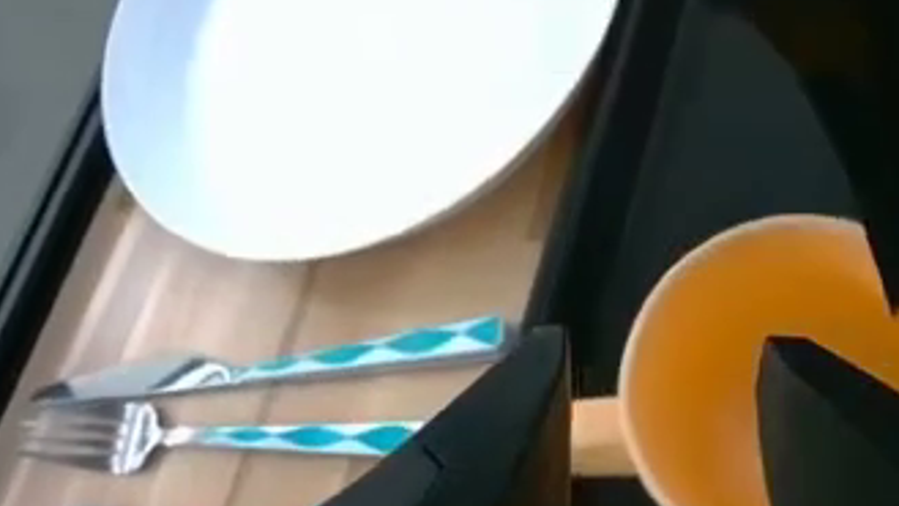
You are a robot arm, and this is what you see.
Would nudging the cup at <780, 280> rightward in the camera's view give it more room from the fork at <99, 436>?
yes
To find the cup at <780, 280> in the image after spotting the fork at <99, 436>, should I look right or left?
right
